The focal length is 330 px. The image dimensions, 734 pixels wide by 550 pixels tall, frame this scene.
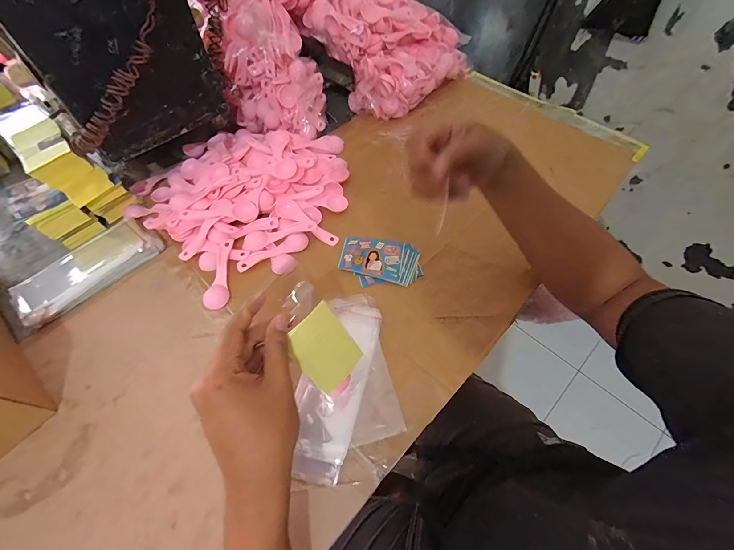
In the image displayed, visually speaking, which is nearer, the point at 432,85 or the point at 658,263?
the point at 432,85

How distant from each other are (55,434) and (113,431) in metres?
0.072

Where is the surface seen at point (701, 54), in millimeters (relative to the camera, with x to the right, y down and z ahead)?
(804, -529, 787)

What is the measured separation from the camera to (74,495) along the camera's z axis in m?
0.343

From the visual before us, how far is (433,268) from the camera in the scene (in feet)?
1.573

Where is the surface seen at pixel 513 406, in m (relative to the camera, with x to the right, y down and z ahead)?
(0.264, 0.238, 0.592)

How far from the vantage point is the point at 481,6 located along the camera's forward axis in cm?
104.4

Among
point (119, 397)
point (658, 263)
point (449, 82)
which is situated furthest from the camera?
point (658, 263)

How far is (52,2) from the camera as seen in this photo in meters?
0.358

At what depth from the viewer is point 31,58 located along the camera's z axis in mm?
373

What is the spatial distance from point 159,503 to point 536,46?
1.338 m

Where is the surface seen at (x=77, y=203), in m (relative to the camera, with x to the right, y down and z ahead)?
(-0.440, -0.109, 0.498)

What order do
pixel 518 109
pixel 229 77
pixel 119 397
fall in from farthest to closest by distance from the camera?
pixel 518 109 > pixel 229 77 > pixel 119 397

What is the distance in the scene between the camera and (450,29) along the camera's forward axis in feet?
2.367

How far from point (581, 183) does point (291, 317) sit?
2.044 feet

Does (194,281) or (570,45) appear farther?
(570,45)

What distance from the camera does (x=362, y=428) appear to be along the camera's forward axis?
36.9 centimetres

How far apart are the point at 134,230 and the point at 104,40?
25.8cm

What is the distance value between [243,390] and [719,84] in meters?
1.232

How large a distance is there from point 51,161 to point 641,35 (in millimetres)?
1281

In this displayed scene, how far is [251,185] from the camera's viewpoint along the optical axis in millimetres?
522

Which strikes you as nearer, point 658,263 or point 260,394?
point 260,394

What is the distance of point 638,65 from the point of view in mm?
875
